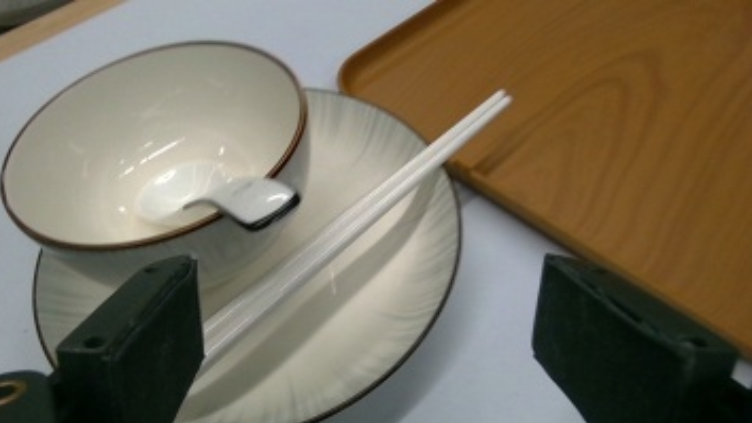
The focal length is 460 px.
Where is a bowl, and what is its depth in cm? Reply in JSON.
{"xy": [190, 111], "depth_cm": 21.7}
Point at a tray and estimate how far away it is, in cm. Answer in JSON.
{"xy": [623, 156], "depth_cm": 22.6}
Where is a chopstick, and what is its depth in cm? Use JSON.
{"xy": [249, 307], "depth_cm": 16.1}
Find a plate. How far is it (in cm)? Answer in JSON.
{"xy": [340, 334], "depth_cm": 18.7}
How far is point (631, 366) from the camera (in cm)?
7.1
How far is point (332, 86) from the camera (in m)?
0.29
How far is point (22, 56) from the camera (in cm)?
35.5
